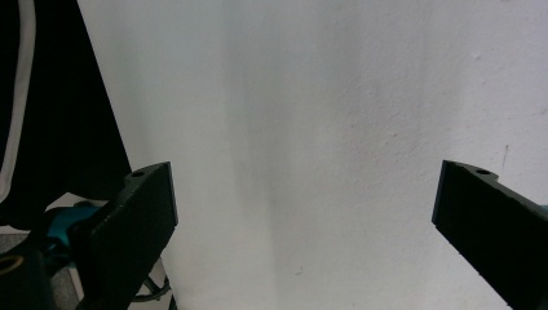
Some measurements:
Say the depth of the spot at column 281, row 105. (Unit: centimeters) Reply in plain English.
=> Relative to the camera, the spot at column 281, row 105 sits at a depth of 16.8 cm.
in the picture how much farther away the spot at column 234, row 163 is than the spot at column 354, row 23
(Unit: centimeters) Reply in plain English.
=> Along the optical axis, the spot at column 234, row 163 is offset behind the spot at column 354, row 23 by 2.8 cm.
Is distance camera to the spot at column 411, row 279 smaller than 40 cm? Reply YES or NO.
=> YES.
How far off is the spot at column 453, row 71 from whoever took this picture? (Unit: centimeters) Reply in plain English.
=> In camera coordinates, the spot at column 453, row 71 has a depth of 16.0 cm.
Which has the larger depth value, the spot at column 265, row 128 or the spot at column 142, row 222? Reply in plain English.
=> Of the pair the spot at column 265, row 128 and the spot at column 142, row 222, the one farther out is the spot at column 265, row 128.
